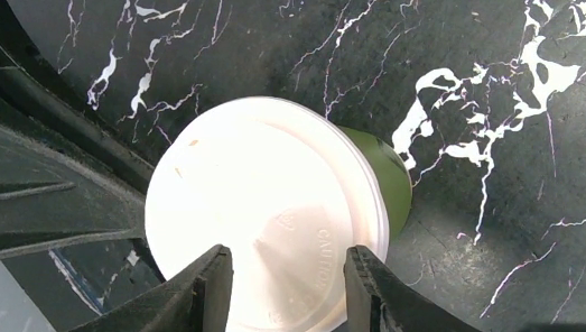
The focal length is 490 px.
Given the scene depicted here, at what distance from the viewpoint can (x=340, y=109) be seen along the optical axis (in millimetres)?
274

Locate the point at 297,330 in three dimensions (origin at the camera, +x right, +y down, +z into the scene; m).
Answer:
(0.002, 0.054, 0.157)

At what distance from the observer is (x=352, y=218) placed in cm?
14.8

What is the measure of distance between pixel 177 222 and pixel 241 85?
14.7 centimetres

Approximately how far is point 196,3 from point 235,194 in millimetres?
191

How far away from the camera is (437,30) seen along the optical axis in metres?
0.247

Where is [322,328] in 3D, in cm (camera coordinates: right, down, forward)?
(1.0, 5.3, 15.5)

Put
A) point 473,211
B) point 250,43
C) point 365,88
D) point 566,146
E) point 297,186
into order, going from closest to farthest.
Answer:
point 297,186, point 566,146, point 473,211, point 365,88, point 250,43

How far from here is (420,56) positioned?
0.251 meters

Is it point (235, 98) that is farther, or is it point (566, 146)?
point (235, 98)

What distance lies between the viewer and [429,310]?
9.0cm

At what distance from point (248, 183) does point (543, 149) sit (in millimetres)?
151

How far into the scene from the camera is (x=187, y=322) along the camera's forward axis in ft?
0.313

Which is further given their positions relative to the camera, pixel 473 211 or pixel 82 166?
pixel 473 211

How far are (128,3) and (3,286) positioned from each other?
10.92 inches

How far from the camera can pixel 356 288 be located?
0.363ft

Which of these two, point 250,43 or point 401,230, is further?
point 250,43

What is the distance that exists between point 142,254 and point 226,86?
14.1cm

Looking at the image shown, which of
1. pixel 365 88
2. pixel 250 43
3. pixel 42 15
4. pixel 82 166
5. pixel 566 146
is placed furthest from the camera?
pixel 42 15

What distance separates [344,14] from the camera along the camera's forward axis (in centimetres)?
26.8

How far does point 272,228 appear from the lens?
15.7 cm

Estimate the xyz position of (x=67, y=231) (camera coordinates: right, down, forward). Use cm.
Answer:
(-8.6, 2.5, 18.7)

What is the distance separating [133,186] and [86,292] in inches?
9.15
